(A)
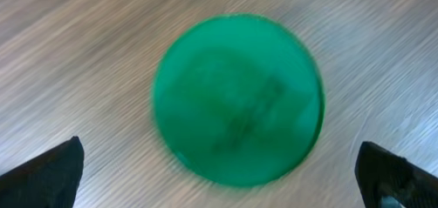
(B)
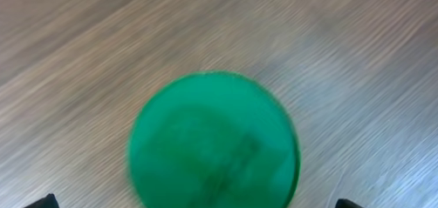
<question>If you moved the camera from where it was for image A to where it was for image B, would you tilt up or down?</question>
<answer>up</answer>
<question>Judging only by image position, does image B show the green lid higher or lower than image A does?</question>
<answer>lower</answer>
